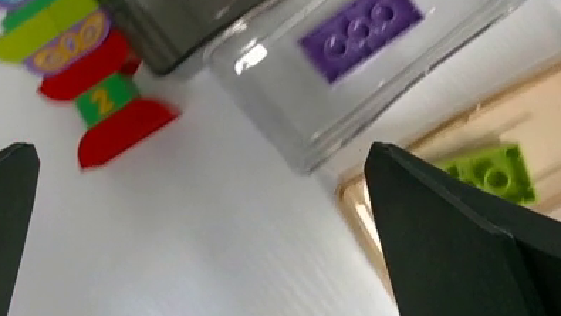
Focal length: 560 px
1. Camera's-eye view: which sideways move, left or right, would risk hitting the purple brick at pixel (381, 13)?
right
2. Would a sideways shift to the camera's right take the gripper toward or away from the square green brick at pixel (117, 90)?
away from
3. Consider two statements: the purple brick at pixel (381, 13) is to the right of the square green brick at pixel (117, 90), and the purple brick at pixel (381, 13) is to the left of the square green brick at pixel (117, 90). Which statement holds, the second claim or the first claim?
the first claim
